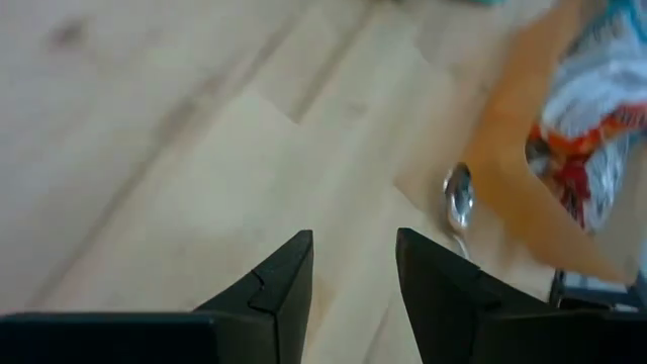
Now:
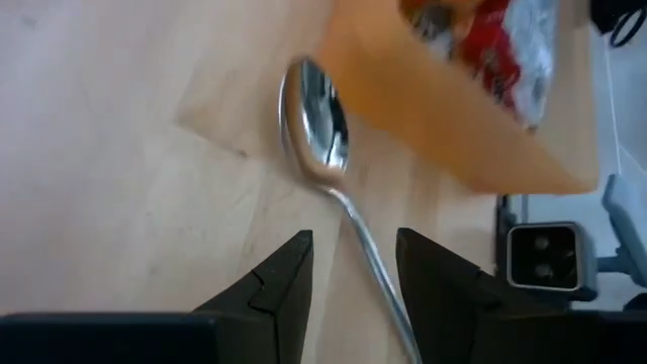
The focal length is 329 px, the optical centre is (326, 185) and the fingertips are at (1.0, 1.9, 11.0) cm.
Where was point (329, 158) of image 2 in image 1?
[461, 219]
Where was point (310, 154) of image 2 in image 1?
[451, 215]
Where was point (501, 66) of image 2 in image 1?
[578, 192]
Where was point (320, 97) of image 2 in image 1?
[465, 187]
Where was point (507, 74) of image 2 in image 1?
[581, 197]
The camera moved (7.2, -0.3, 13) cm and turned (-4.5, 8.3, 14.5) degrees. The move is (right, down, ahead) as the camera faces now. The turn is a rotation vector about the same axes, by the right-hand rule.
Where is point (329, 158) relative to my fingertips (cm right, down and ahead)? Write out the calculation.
Match in image 1: (461, 219)
Lens distortion: small
Without the rotation = (461, 219) rotated by (4.5, -8.3, -14.5) degrees = (409, 165)
Disparity in x = 409 − 329 = 80 px
Pixels from centre = 409 − 326 = 83 px
Depth = (focal length × move right − pixels from centre × move ahead) ÷ disparity = (329 × 7.2 − 83 × 13) ÷ 80 = (2368.8 − 1079) ÷ 80 = 1289.8 ÷ 80 = 16.1 cm
Right of the camera = (x − centre x) × depth ÷ focal length = (329 − 326) × 16.1 ÷ 329 = 0.1 cm
Down from the camera = (y − centre y) × depth ÷ focal length = (158 − 185) × 16.1 ÷ 329 = -1.3 cm
Offset = (right, down, depth) − fingertips = (0.1, -1.3, 16.1) − (1.0, 1.9, 11.0) = (-0.9, -3.2, 5.1) cm
Between the fingers? no
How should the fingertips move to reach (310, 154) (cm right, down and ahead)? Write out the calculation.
Match in image 1: (451, 215)
Lens distortion: small
Without the rotation = (451, 215) rotated by (4.5, -8.3, -14.5) degrees = (399, 164)
Disparity in x = 399 − 310 = 89 px
Pixels from centre = 399 − 326 = 73 px
Depth = (focal length × move right − pixels from centre × move ahead) ÷ disparity = (329 × 7.2 − 73 × 13) ÷ 89 = (2368.8 − 949) ÷ 89 = 1419.8 ÷ 89 = 16.0 cm
Right of the camera = (x − centre x) × depth ÷ focal length = (310 − 326) × 16.0 ÷ 329 = -0.8 cm
Down from the camera = (y − centre y) × depth ÷ focal length = (154 − 185) × 16.0 ÷ 329 = -1.5 cm
Offset = (right, down, depth) − fingertips = (-0.8, -1.5, 16.0) − (1.0, 1.9, 11.0) = (-1.8, -3.4, 5.0) cm
Between the fingers? no
